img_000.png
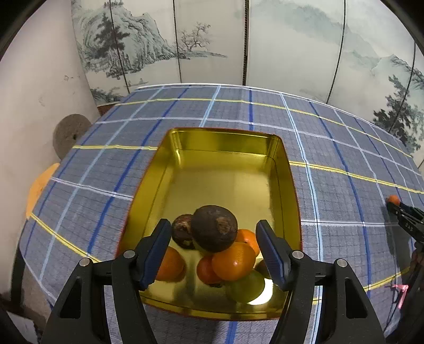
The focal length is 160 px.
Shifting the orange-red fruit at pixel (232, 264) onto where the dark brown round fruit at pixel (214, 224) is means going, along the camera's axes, 14 millimetres to the left, 34 millimetres up and 2 millimetres forward.
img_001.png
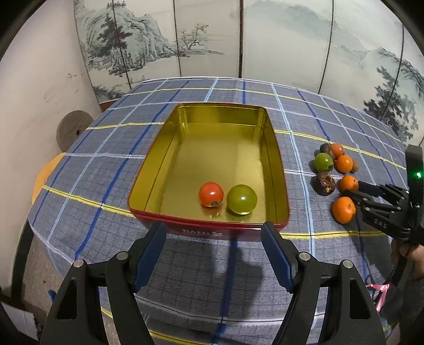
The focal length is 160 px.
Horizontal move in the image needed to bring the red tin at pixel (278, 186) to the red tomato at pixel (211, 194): left.
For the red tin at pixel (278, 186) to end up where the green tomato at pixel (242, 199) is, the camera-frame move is 51 millimetres to the left, 14 millimetres down and 13 millimetres back.
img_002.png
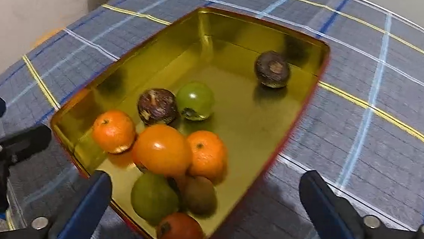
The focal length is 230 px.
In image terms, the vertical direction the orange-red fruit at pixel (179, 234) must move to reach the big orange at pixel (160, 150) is up.
